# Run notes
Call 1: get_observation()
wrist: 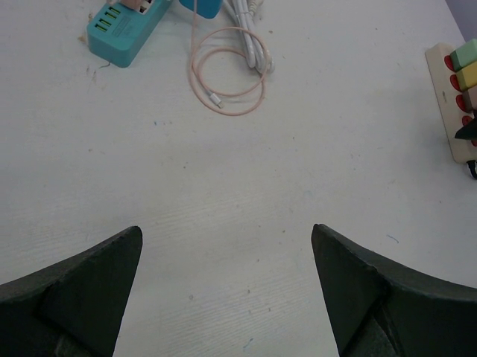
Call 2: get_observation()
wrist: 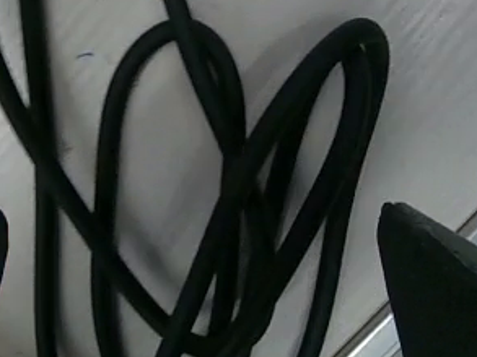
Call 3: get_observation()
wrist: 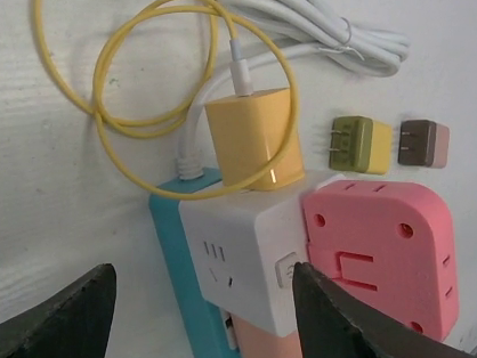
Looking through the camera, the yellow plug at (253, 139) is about 190 millimetres away.
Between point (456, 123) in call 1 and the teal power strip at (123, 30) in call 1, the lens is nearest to the teal power strip at (123, 30) in call 1.
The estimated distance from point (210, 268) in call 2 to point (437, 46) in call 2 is 95 millimetres.
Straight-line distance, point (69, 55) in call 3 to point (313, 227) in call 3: 136 millimetres.
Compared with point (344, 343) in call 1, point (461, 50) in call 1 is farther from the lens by 424 millimetres.
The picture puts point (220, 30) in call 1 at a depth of 420 millimetres.
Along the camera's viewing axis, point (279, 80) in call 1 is 432 millimetres out.
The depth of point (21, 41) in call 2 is 190 millimetres.
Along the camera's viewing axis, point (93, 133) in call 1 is 315 millimetres out.
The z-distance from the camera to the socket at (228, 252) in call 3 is 190 millimetres.
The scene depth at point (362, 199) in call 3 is 160 millimetres.
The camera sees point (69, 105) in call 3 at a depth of 208 millimetres.
